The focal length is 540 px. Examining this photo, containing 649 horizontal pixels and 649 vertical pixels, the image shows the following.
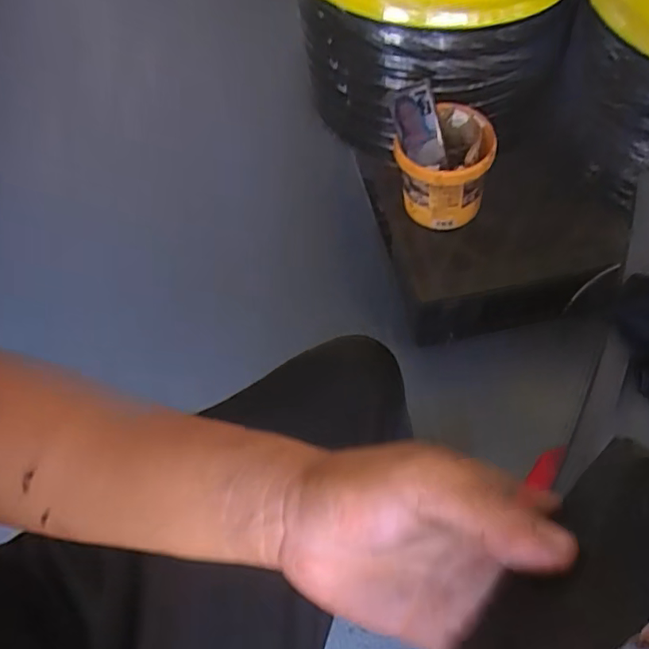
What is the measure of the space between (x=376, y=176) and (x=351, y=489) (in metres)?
1.226

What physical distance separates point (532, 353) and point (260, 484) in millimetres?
921

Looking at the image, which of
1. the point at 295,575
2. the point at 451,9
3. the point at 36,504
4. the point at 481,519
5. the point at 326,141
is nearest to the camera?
the point at 481,519

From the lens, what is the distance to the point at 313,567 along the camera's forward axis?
225 mm

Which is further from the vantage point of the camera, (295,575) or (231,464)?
(231,464)

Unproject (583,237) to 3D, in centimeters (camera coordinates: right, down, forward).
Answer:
(51.3, -16.8, 102.4)

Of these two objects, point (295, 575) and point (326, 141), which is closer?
point (295, 575)

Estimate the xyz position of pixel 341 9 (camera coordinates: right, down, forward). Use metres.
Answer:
(0.044, -0.555, 1.065)

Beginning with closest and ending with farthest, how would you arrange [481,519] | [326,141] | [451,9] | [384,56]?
[481,519] < [451,9] < [384,56] < [326,141]

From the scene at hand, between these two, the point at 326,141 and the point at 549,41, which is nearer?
the point at 549,41

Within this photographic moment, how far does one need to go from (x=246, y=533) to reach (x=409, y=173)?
86.6 centimetres

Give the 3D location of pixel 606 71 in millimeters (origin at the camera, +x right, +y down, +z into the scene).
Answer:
(519, -456, 982)

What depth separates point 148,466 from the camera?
0.271 metres

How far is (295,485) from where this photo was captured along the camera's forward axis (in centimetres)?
22.8

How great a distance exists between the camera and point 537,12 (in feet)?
3.226

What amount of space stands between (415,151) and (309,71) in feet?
1.111

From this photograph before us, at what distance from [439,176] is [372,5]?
0.308 meters

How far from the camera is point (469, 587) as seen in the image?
213 mm

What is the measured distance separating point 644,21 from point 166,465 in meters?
1.173

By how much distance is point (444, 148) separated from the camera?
1.024 metres

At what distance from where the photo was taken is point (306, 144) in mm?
1372

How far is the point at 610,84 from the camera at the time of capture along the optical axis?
3.310 ft

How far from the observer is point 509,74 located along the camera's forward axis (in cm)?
104.6
